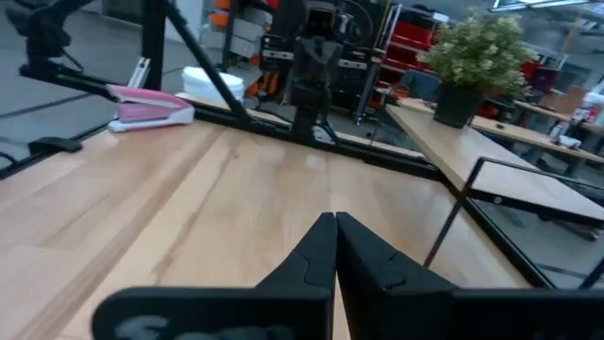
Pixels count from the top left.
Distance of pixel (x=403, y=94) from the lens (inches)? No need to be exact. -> 106
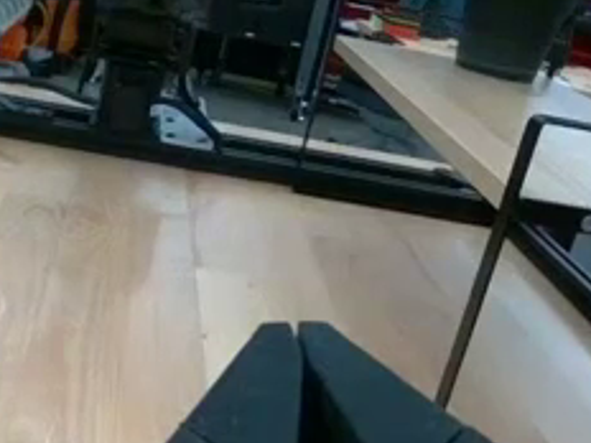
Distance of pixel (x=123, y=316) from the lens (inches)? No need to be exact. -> 19
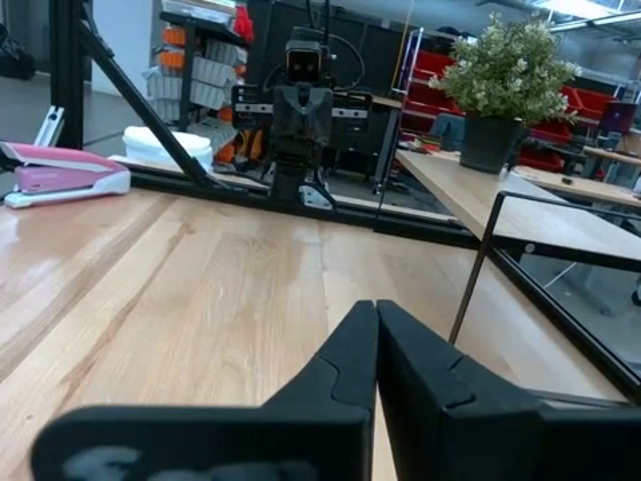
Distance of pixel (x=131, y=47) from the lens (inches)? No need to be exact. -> 155
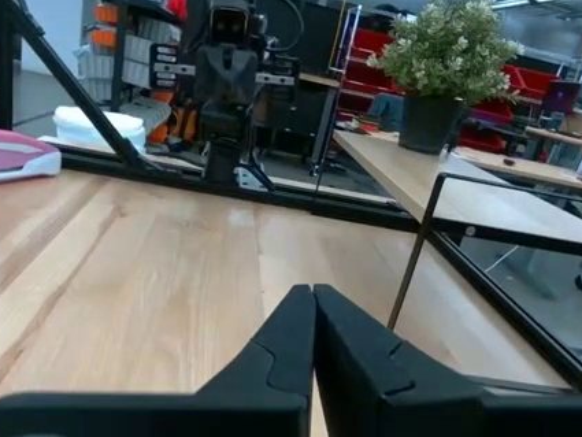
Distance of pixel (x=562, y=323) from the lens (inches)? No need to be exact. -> 94
